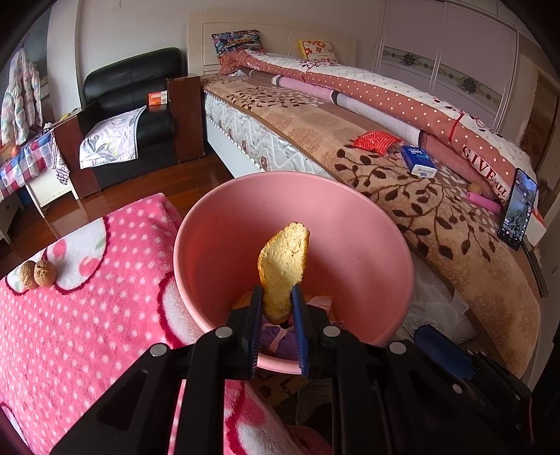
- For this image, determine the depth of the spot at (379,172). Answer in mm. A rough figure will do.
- about 336 mm
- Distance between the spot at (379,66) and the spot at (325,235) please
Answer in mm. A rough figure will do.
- about 3026 mm
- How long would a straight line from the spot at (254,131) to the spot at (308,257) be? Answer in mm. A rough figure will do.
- about 490 mm
